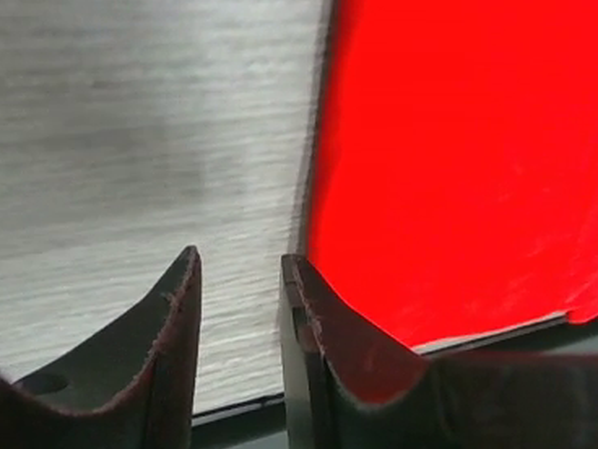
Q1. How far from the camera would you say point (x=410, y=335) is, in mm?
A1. Approx. 226 millimetres.

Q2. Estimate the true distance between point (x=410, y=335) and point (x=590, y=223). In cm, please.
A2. Approx. 8.2 centimetres.

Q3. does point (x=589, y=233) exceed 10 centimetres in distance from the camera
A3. Yes.

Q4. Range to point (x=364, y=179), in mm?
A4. Approx. 181 millimetres.

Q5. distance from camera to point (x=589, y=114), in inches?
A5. Approx. 8.3 inches.

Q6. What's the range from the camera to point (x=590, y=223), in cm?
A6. Approx. 24.3 centimetres.

